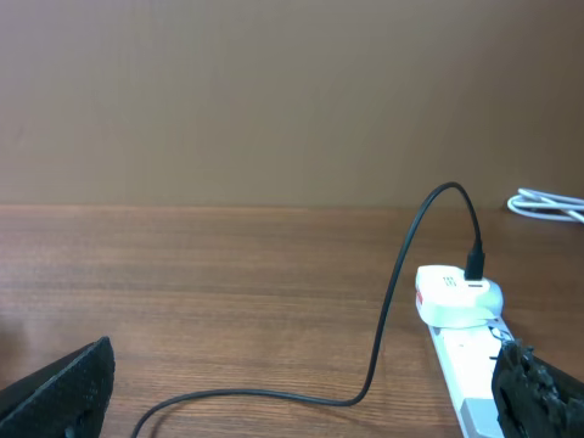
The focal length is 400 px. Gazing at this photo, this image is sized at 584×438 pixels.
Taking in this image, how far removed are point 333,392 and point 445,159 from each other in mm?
416

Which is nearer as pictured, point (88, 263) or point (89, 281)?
point (89, 281)

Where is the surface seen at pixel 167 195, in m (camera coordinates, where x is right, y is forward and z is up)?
(-0.202, 0.649, 0.039)

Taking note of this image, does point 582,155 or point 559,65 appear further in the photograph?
point 582,155

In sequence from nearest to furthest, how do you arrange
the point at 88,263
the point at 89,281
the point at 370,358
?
the point at 370,358
the point at 89,281
the point at 88,263

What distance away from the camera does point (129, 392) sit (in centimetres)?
31.3

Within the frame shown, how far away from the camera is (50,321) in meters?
0.391

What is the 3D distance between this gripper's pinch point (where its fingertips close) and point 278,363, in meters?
0.257

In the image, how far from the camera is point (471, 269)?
0.340 metres

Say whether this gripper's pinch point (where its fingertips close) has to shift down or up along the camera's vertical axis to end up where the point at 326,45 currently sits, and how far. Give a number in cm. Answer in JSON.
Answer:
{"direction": "up", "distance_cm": 27.0}

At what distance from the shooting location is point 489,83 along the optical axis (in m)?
0.540

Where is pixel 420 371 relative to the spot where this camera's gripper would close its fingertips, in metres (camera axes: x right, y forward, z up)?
(0.104, 0.229, -0.092)

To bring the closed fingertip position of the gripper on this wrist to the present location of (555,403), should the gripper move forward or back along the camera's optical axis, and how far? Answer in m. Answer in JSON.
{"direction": "back", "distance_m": 0.024}

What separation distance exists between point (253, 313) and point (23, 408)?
33.7 centimetres

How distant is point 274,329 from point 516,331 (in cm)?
22.8

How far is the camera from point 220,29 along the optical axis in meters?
0.533

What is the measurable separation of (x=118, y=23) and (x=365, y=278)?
0.469m

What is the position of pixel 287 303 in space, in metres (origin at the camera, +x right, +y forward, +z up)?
(-0.004, 0.411, -0.088)

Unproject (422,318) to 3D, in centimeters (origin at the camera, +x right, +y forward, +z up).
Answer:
(11.6, 34.6, -8.8)

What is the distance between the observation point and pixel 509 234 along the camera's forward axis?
1.769 ft

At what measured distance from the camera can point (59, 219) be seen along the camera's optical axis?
60.8cm

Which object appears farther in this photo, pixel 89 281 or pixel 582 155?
pixel 582 155

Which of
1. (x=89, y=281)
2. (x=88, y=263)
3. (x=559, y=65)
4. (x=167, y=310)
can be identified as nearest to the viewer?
(x=167, y=310)

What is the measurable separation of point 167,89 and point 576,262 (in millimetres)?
590

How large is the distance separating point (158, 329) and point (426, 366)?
246mm

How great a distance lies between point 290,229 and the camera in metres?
0.564

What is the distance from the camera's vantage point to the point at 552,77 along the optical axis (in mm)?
530
